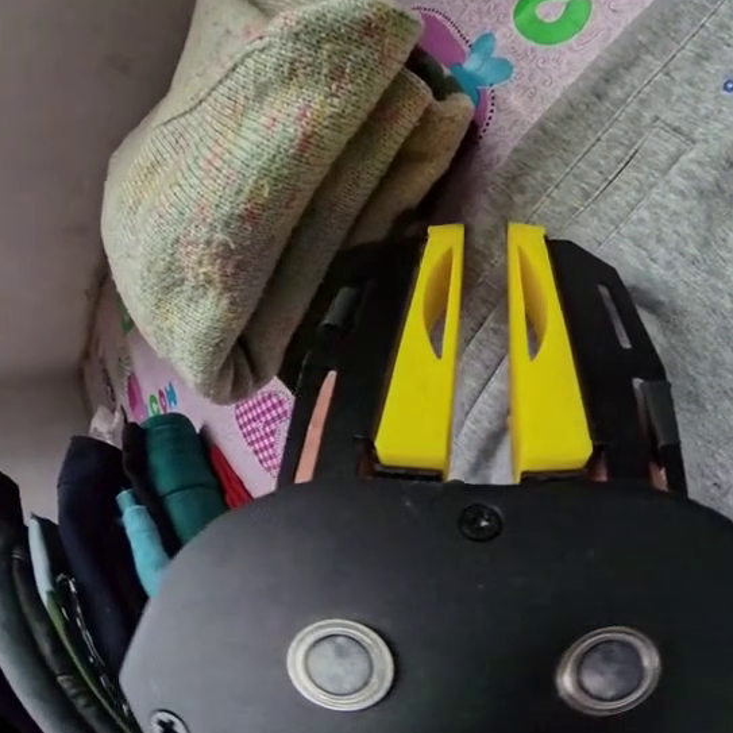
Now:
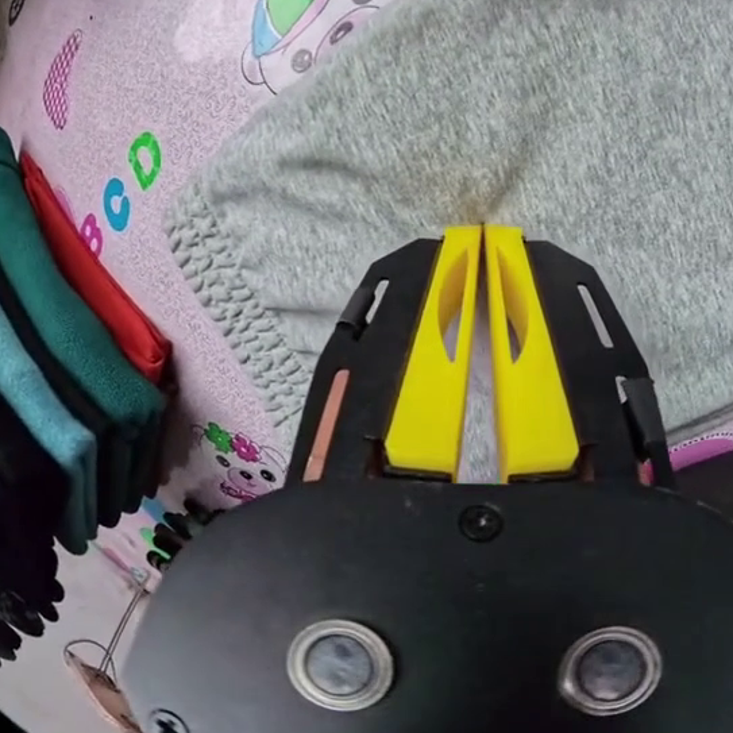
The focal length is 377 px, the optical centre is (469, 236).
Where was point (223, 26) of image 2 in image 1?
hidden
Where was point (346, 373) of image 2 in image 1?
on the gripper
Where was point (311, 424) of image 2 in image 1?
on the gripper
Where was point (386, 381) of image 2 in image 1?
on the gripper
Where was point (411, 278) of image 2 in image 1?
on the gripper
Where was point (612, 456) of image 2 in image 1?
on the gripper
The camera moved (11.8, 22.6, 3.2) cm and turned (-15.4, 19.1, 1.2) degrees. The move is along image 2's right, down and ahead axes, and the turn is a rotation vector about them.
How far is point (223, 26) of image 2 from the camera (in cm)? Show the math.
Same point in image 1: hidden, so can't triangulate
Depth by eye ≈ 18.8 cm
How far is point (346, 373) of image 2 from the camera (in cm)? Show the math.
Same point in image 1: it moves with the camera, so can't triangulate
Depth by eye ≈ 7.7 cm
